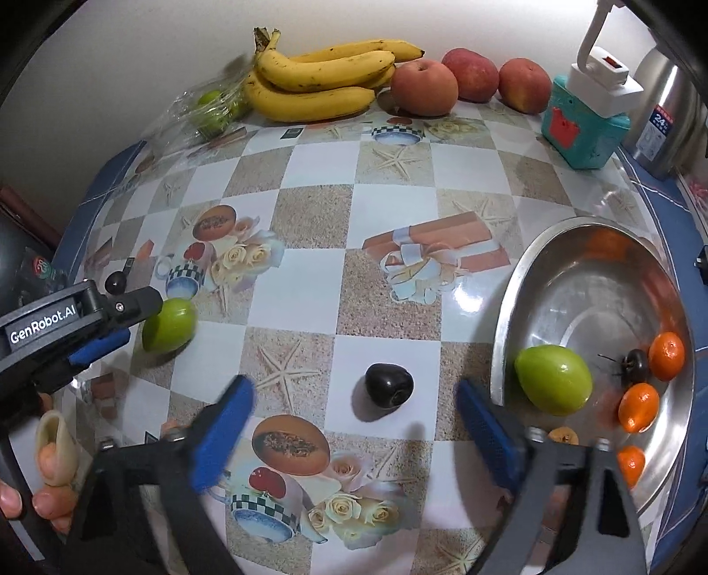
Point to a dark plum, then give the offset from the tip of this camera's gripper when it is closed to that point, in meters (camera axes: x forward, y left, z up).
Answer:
[389,392], offset (0.007, -0.018, -0.009)

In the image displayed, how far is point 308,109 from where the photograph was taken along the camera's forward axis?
23.5 centimetres

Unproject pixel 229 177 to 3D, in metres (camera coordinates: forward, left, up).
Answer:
(0.241, 0.129, 0.133)

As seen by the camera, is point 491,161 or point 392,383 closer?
point 392,383

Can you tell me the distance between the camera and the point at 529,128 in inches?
8.46

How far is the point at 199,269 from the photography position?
20.8 centimetres

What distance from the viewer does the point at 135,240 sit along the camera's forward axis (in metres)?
0.245

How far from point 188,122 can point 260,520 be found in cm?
44.5

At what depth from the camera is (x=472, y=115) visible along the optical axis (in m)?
0.229

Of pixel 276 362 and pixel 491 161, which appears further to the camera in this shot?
pixel 491 161

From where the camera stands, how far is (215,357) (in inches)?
7.06

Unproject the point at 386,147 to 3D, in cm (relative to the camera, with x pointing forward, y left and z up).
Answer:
(21.8, -3.1, 14.4)

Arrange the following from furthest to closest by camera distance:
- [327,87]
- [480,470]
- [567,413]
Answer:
[327,87], [480,470], [567,413]

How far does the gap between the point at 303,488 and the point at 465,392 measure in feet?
0.386

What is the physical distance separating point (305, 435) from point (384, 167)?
0.700 feet

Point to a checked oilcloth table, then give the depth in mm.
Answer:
(318,283), 185 mm

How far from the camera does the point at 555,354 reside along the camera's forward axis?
0.117m

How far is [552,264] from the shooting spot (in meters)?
0.146

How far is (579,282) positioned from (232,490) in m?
0.294
